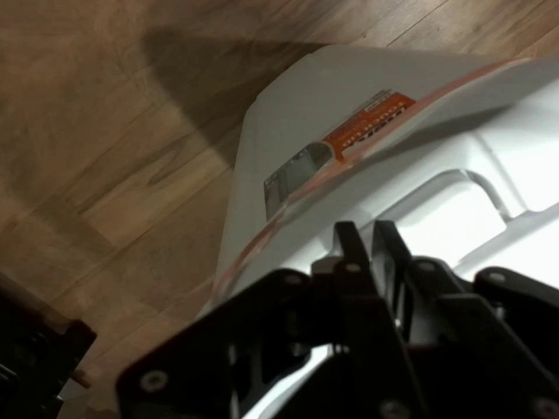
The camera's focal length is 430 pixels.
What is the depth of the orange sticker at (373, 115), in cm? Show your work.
True span ≈ 5.3 cm
Endpoints: (332, 149), (401, 94)
Apparent span = √((401 - 332)² + (149 - 94)²) = 88 px
Distance = focal length · true span / apparent span = 430 · 5.3 / 88 = 25.9 cm
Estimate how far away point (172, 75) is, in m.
0.65
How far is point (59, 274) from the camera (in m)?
0.78
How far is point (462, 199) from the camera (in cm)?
16.8
